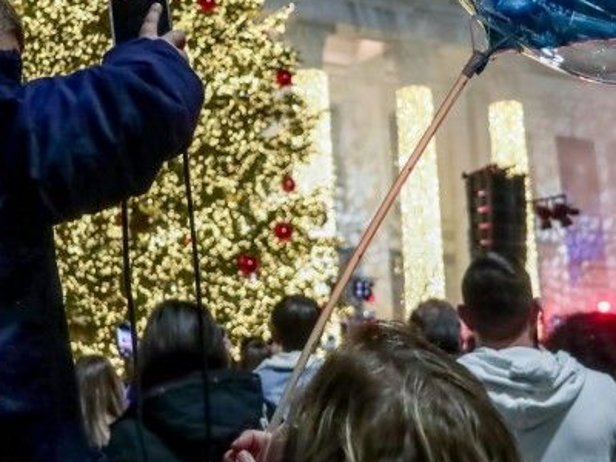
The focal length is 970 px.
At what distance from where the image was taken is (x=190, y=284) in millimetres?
12670

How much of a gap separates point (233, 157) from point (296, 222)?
123 centimetres

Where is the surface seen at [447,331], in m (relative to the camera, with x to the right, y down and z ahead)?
(0.74, 0.53, 5.21)

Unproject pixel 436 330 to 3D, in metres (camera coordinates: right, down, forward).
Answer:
(0.68, 0.52, 5.22)

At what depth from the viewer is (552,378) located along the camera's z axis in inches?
133

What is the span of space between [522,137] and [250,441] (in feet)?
105

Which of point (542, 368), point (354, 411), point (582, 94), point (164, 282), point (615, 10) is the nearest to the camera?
point (354, 411)

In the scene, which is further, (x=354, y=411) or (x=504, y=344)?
(x=504, y=344)

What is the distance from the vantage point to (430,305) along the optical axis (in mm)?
5426

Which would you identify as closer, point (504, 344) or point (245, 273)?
point (504, 344)

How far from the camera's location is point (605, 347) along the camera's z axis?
5.35m

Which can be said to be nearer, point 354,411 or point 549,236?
point 354,411

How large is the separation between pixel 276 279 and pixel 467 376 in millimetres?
11252

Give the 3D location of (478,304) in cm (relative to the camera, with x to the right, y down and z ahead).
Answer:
(64, 27, 369)

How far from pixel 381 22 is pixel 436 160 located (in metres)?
5.03

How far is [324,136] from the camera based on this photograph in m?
27.3

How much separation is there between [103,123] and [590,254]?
3654 centimetres

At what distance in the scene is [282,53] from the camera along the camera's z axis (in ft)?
45.0

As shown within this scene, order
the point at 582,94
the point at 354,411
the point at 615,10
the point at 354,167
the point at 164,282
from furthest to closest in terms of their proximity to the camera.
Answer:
the point at 582,94, the point at 354,167, the point at 164,282, the point at 615,10, the point at 354,411

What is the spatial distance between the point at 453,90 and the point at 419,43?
1225 inches

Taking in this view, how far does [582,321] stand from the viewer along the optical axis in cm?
534

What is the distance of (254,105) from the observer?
1306 centimetres

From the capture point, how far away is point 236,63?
1301 cm
